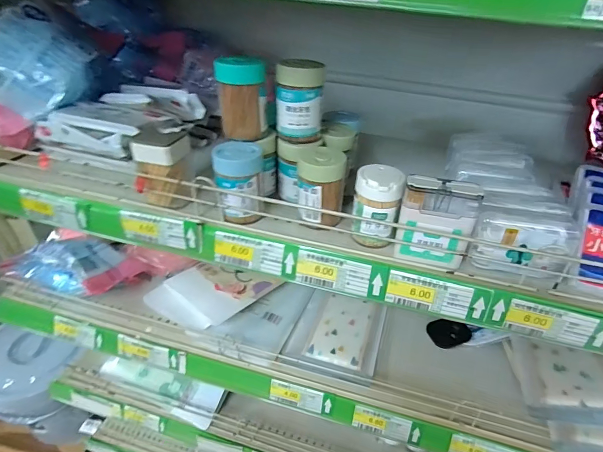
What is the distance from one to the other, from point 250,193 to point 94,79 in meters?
0.34

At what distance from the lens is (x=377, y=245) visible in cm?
38.5

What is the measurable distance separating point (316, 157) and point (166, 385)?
2.001 ft

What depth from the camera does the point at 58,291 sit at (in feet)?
2.09

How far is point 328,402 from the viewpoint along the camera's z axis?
1.710ft

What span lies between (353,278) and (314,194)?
0.10 metres

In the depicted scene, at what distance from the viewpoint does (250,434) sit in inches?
27.95

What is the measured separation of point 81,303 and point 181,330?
0.18 metres

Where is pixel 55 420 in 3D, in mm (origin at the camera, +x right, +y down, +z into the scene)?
(-773, 616, 1222)

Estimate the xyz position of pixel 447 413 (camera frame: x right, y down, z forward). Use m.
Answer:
(0.198, 0.254, 0.486)

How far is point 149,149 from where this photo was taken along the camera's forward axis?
0.40 meters

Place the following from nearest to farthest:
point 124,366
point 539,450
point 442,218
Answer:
point 442,218
point 539,450
point 124,366

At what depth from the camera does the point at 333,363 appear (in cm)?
53.0

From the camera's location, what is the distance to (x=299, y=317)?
611 millimetres

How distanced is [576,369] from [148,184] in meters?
0.59

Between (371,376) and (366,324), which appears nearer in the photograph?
(371,376)

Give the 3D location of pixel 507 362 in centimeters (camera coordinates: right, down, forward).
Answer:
(31.5, 20.9, 54.1)

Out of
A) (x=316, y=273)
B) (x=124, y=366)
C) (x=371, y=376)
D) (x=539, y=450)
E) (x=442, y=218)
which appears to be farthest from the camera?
(x=124, y=366)

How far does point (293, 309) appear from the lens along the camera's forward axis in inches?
24.43

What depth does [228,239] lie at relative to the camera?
405 millimetres

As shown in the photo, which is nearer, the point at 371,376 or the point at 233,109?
the point at 233,109

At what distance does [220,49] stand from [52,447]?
1.40 meters
